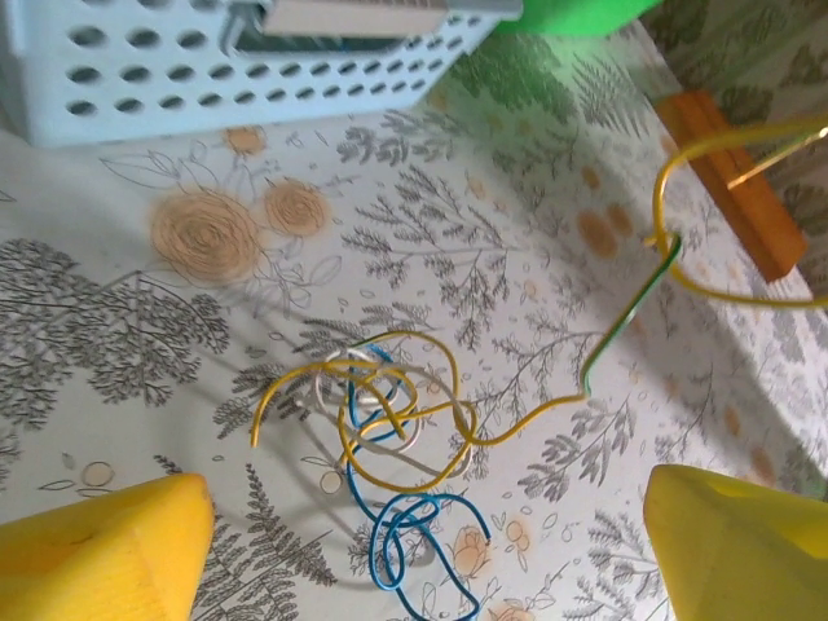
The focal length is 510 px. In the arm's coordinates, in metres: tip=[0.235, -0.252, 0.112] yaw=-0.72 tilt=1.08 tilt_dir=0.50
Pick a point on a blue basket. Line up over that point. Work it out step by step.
Blue basket: pixel (155, 65)
Spot straight below the gripper: (269, 541)
Gap right in the image ≈ -0.072 m
Gap up in the image ≈ 0.130 m
Image right, in the arm's axes = (cos(yaw), sin(yaw)) = (cos(-0.72), sin(-0.72)) = (0.752, -0.659)
Image up, in the arm's axes = (-sin(yaw), cos(yaw)) = (0.659, 0.752)
Move = gap right × image right + gap up × image up = -0.072 × (0.752, -0.659) + 0.130 × (0.659, 0.752) = (0.032, 0.145) m
Goal = tip + move = (0.235, -0.252) + (0.032, 0.145) = (0.267, -0.107) m
Length of the move = √(0.032² + 0.145²) = 0.148 m
Lined up to begin with (within 0.02 m)? 0.148 ≥ 0.02, so no
